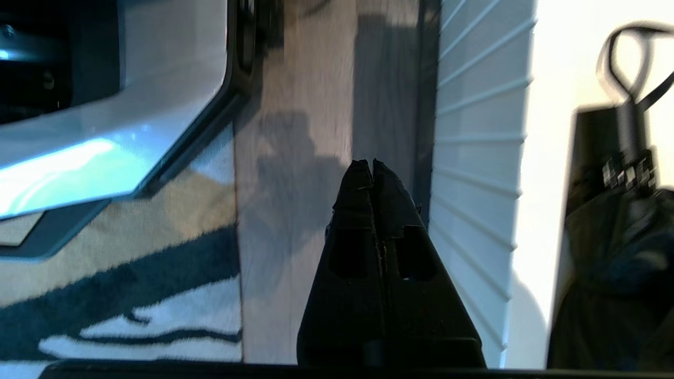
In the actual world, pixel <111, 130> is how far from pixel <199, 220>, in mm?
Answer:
About 277 millimetres
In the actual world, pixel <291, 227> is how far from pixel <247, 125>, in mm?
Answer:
About 181 millimetres
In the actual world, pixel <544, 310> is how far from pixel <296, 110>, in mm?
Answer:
About 465 millimetres
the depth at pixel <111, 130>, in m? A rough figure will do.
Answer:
About 0.31 metres
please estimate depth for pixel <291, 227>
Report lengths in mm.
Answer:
About 561 millimetres
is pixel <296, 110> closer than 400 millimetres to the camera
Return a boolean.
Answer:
False
